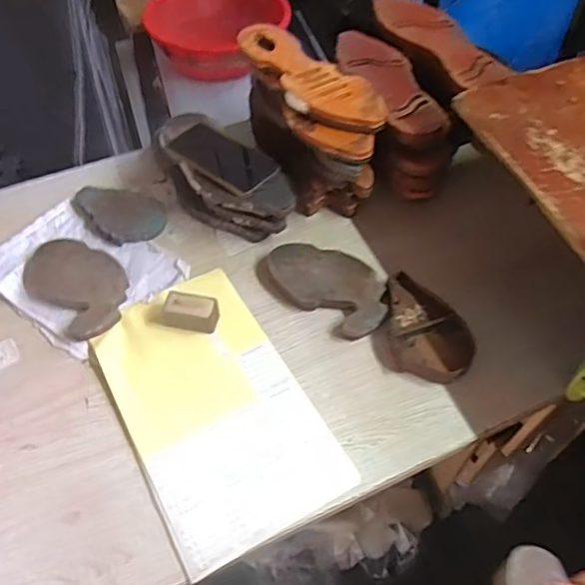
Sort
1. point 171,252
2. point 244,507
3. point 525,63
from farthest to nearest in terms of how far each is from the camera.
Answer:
point 525,63 → point 171,252 → point 244,507

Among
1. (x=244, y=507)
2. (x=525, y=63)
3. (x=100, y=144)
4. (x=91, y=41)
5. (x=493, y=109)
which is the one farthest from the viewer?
(x=525, y=63)

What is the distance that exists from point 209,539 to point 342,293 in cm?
34.3

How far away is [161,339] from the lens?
28.38 inches

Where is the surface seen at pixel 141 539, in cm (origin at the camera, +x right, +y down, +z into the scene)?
(-16.0, 26.1, 58.6)

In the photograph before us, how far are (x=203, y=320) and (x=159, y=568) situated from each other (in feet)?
0.934

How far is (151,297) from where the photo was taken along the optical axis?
0.754m

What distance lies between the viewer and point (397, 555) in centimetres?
109.1

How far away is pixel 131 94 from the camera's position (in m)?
1.573

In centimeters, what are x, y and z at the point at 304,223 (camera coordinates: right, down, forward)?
(1.9, -10.7, 85.3)

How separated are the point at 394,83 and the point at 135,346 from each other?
568 mm

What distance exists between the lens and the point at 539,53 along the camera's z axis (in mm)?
2020

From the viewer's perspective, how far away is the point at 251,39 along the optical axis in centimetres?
86.9

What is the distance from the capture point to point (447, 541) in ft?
4.223

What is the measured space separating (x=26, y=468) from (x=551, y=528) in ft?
3.666

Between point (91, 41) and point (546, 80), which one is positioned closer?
point (546, 80)

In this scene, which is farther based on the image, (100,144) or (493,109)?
(100,144)

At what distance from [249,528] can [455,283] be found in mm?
497

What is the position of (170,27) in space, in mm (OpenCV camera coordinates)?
(-351, -761, 1592)

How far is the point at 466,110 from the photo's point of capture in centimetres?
69.9

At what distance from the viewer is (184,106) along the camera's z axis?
1.535 meters

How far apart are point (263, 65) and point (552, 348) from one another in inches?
23.45

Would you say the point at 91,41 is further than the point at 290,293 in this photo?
Yes
